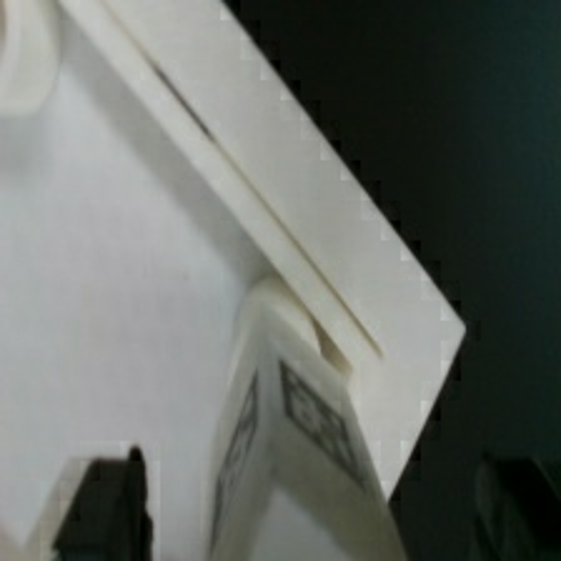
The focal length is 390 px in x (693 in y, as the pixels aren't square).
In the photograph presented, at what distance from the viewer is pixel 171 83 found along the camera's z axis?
117 millimetres

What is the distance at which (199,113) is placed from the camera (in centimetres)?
11.8

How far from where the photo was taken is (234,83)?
0.118 metres

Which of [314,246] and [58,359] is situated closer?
[314,246]

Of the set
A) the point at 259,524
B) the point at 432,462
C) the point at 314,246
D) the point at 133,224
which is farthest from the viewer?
the point at 432,462

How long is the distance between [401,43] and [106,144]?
0.358 feet

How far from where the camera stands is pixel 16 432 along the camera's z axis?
15.4cm

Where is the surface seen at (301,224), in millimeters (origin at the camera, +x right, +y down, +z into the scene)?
(5, -9, 123)

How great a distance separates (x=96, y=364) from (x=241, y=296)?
0.057m

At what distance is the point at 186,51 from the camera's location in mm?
116

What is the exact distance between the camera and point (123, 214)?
14.5 centimetres

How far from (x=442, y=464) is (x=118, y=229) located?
0.459 feet

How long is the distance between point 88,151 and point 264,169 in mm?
67

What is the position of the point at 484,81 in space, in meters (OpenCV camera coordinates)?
(0.075, -0.041, 0.150)

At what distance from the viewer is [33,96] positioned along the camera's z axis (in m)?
0.130

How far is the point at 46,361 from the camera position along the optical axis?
15.1cm

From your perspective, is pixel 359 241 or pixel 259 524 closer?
pixel 259 524

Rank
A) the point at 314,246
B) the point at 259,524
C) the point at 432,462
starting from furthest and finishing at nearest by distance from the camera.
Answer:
the point at 432,462 > the point at 314,246 > the point at 259,524

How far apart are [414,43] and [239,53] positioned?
0.069 m

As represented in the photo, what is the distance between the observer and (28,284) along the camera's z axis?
147 mm

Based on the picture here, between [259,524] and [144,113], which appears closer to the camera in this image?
[259,524]

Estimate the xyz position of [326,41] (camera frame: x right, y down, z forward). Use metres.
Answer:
(0.015, -0.048, 0.145)

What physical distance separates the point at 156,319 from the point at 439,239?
0.111 m
